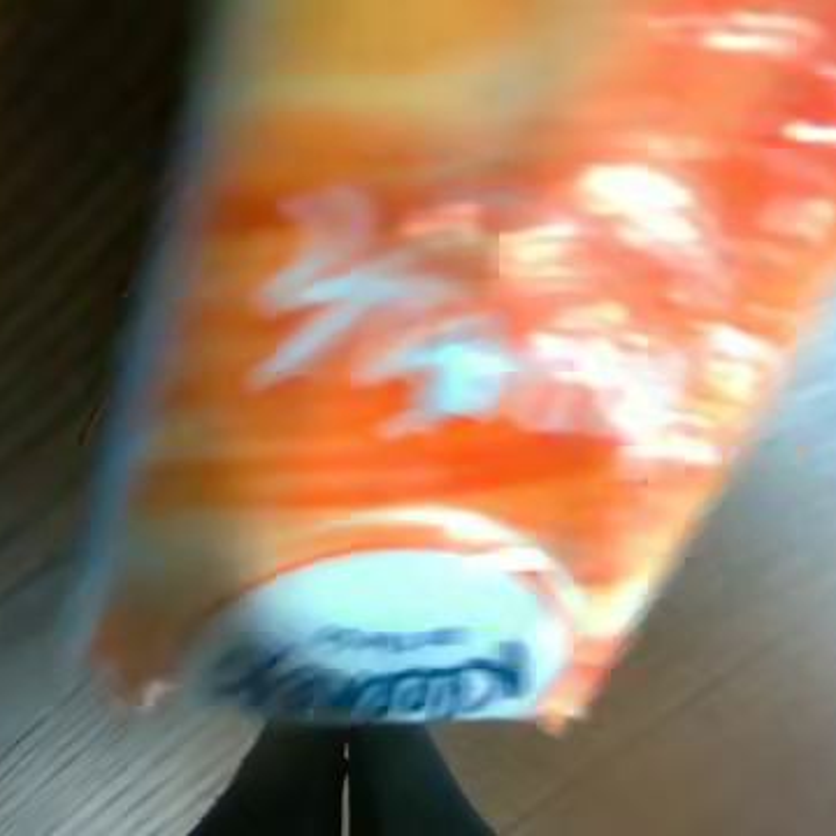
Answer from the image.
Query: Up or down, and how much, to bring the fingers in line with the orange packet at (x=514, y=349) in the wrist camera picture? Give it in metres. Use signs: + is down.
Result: -0.045
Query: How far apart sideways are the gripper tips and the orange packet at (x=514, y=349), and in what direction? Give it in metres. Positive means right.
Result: 0.018
